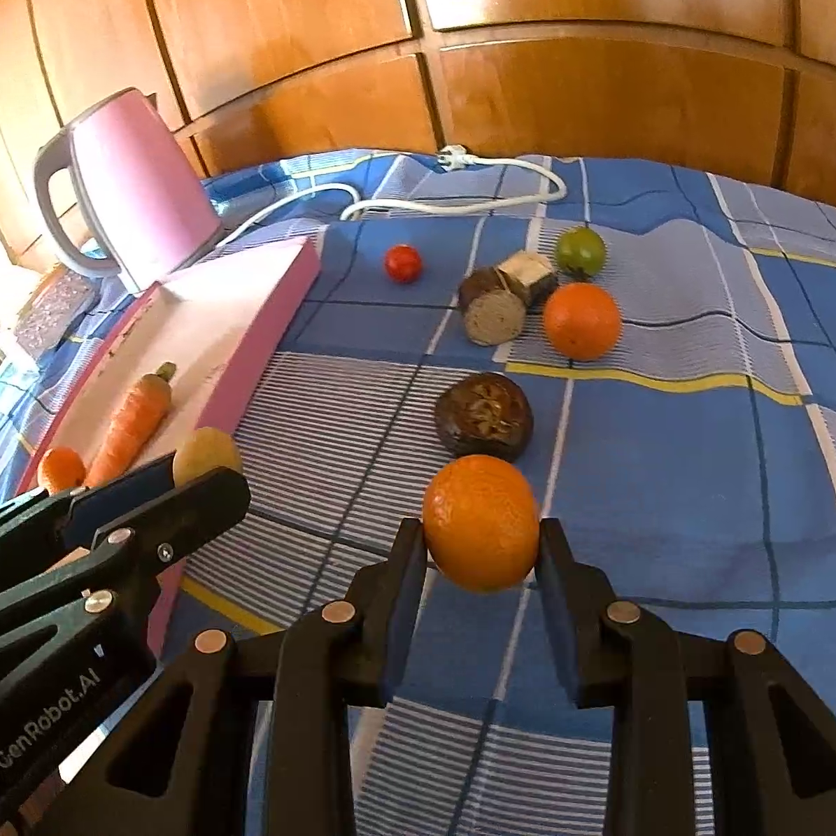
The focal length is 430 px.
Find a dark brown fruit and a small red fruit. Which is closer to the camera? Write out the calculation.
Dark brown fruit: at (483, 413), depth ~ 17.3 cm
Small red fruit: at (403, 263), depth ~ 27.2 cm
Compare the depths: 17.3 < 27.2
Answer: dark brown fruit
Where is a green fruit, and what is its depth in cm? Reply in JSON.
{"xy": [580, 251], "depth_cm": 24.6}
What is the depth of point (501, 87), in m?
0.356
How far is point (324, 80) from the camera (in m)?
0.370
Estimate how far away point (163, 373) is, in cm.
22.4
